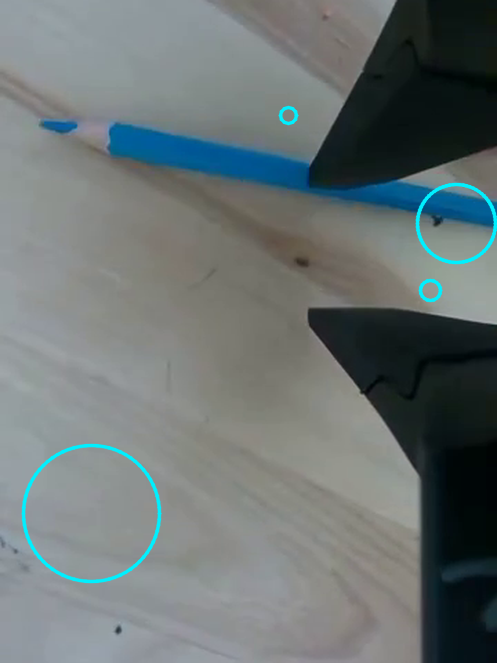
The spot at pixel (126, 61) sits 3.8 inches from the camera.
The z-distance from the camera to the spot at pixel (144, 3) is 3.8 inches.
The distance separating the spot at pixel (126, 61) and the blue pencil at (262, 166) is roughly 1.6 inches.
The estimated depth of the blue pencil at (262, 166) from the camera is 4.2 inches.
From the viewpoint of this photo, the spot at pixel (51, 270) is 3.9 inches away.
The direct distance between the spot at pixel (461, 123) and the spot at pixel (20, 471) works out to 4.4 inches.
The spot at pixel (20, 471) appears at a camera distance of 4.0 inches.
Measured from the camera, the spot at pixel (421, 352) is 2.4 inches away.
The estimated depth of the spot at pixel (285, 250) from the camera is 4.4 inches.
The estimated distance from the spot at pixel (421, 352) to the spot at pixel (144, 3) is 3.9 inches.
